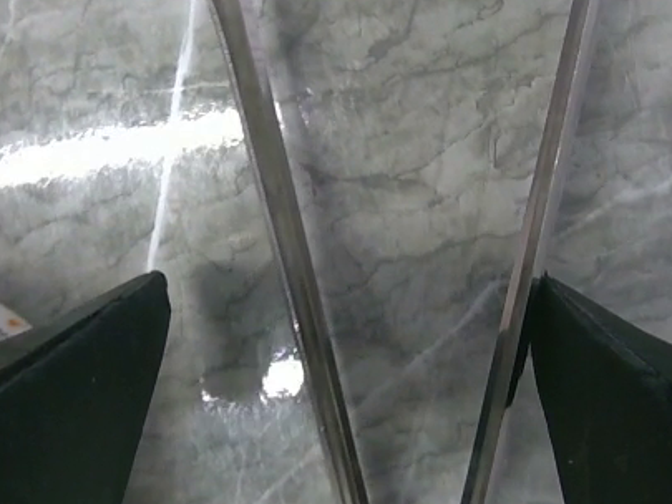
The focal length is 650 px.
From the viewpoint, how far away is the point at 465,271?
15.4cm

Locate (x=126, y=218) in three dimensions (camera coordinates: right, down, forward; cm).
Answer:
(-5.2, -0.9, 16.5)

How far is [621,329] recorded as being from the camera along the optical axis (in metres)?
0.106

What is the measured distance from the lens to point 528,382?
156 millimetres

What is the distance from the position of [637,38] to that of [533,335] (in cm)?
7.0

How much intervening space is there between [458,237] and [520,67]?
0.137 feet

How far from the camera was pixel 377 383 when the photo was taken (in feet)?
0.531

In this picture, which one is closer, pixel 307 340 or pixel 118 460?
pixel 118 460

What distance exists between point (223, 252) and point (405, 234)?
0.045m

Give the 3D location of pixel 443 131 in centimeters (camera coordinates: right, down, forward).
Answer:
(2.5, -2.8, 14.9)

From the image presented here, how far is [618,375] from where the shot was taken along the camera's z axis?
0.309 ft

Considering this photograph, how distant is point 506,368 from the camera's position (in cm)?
15.6

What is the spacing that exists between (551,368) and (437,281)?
36 mm

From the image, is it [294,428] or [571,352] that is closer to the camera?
[571,352]

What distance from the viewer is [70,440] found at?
0.346ft

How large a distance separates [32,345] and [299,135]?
7.7 centimetres

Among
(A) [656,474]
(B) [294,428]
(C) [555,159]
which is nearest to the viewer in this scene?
(A) [656,474]

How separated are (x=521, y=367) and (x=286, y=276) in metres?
0.061

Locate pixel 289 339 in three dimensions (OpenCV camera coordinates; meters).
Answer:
(-0.011, 0.021, 0.163)

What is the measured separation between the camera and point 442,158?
0.150 metres

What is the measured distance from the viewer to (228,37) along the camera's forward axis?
0.154 meters

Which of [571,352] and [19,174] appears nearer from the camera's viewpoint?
[571,352]

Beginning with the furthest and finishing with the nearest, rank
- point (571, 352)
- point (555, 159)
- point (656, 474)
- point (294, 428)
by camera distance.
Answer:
point (294, 428)
point (555, 159)
point (571, 352)
point (656, 474)
